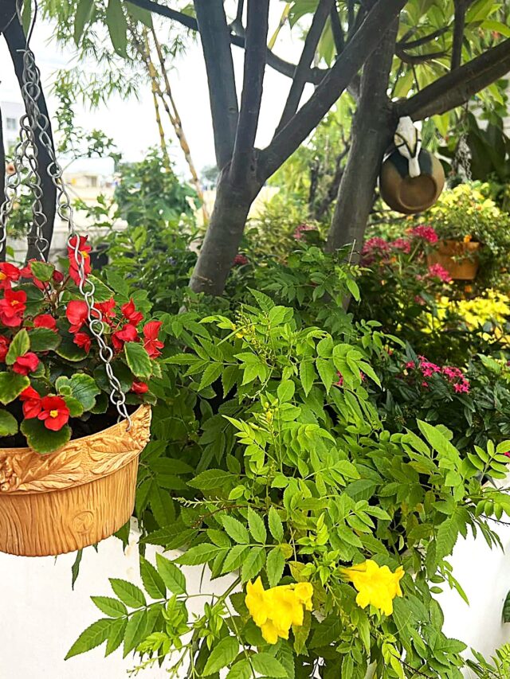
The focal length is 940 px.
Q: What's the camera depth reading for the carved wooden planter at <457, 259>?
A: 3.78 meters.
Q: Please tell me the depth of the tree trunk at <365, 150> as seen from the camera.
A: 2.94 meters.
Q: Could you work out the distance between the tree trunk at <365, 150> and the terracotta pot at <411, 186>?
A: 0.19 meters.
Q: Edge to edge, how wide is the terracotta pot at <411, 186>?
A: 0.21 meters.
Q: Give me the depth of the terracotta pot at <411, 186>.
A: 2.95 meters.
Q: Width across the carved wooden planter at <457, 259>, please.
A: 0.20 meters.
